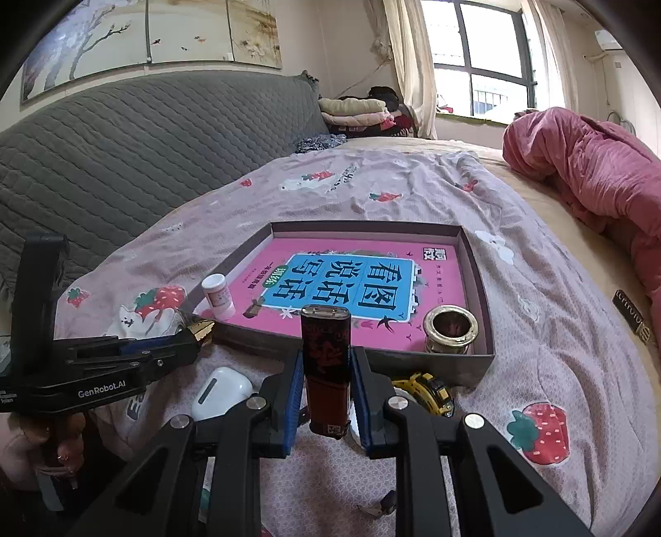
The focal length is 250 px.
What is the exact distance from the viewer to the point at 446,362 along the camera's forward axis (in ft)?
0.53

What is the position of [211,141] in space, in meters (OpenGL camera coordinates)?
(-0.460, 0.580, -0.797)

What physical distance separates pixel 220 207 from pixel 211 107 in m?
0.59

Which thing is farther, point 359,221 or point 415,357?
point 359,221

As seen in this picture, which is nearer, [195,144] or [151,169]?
[151,169]

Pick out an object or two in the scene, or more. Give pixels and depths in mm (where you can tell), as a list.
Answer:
- yellow tape measure (430,393): 150 mm
- box (472,281): 238 mm
- white earbud case (221,393): 184 mm
- grey headboard (124,165)
- brass ring-shaped holder (450,329)
- dark red lighter (326,372): 107 mm

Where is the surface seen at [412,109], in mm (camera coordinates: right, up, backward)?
(835, 1773, -1939)

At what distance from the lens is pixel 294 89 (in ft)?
4.22

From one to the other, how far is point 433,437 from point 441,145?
158.3 centimetres

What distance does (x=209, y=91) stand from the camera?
72.9 cm

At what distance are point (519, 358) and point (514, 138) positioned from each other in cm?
98.0

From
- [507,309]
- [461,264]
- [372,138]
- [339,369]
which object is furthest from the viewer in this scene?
[372,138]

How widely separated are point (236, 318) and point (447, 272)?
0.825ft

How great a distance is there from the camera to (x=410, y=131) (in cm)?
200.9

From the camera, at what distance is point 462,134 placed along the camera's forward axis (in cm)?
214.1

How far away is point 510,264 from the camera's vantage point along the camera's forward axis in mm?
290

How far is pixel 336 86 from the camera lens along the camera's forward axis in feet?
7.01

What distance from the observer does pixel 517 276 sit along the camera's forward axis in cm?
25.9
